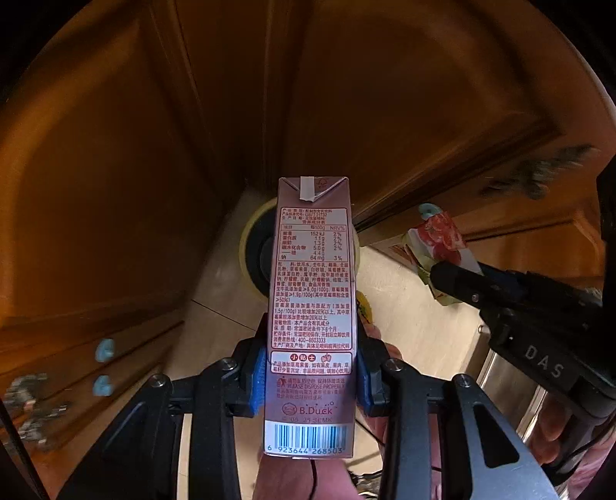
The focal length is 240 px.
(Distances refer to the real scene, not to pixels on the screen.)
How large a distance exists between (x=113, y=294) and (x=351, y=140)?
1.180 ft

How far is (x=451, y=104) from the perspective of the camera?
5.93 inches

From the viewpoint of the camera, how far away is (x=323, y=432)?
78mm

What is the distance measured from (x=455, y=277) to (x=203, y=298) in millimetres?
620

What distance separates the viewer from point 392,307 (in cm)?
72.1

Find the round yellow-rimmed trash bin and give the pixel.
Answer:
(256, 250)

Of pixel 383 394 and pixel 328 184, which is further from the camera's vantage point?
pixel 328 184

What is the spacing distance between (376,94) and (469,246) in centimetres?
36.0

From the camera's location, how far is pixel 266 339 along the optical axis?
0.10m

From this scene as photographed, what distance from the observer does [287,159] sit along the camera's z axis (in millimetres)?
429

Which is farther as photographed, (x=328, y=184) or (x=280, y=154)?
(x=280, y=154)

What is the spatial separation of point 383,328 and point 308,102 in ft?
2.19

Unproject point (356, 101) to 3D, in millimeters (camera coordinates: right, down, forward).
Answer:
(54, -175, 215)

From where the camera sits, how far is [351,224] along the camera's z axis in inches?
4.35

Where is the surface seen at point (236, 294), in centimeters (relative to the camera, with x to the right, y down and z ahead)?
(-19.4, 9.3, 63.1)

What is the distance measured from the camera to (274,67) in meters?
0.20

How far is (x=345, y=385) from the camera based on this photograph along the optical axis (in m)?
0.08

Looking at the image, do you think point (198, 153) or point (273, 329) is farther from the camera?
point (198, 153)
